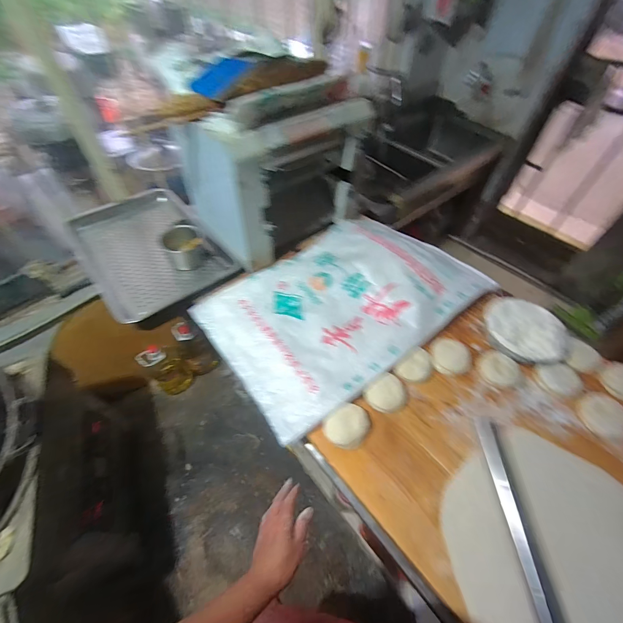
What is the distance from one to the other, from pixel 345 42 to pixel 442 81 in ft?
2.560

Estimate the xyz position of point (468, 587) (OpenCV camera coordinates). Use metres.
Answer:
(0.296, 0.522, 0.564)

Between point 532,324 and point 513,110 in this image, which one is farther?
point 513,110

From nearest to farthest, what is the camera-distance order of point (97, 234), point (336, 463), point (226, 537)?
1. point (336, 463)
2. point (97, 234)
3. point (226, 537)

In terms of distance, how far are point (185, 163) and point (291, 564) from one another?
106.7 cm

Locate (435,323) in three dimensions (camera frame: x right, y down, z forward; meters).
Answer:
(0.346, 0.034, 0.832)

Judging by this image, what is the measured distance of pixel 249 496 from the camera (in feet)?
4.379

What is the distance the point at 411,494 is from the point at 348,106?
1020 millimetres

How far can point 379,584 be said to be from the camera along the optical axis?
114.9cm

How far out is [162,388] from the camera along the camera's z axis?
59.72 inches

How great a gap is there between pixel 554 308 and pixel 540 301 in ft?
0.322

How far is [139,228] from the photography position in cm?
118.6

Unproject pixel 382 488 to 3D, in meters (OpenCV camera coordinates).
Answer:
(0.148, 0.372, 0.626)

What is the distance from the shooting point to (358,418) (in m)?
0.682

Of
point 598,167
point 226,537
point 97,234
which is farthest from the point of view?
point 598,167

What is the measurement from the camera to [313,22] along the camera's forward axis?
1.323 metres

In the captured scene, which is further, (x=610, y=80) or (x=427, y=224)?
(x=427, y=224)

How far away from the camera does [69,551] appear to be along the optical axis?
31.93 inches

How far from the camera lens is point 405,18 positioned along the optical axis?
162.8cm

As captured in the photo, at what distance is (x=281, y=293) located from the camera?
906 millimetres

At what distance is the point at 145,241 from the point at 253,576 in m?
1.146

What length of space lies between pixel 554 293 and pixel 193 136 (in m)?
2.458
